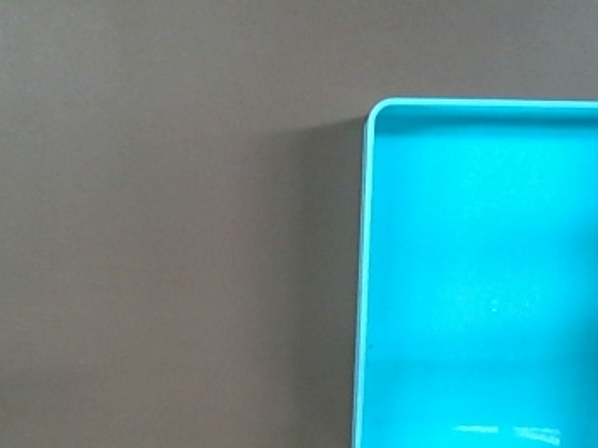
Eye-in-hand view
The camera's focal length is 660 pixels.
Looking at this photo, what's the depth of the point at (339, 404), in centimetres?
54.8 centimetres
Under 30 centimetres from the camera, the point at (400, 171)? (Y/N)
N
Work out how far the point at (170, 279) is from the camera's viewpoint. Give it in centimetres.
52.7 centimetres
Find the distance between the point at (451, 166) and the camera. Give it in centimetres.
51.6 centimetres
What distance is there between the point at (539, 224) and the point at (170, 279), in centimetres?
29.6 centimetres
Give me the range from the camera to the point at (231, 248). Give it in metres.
0.524 metres
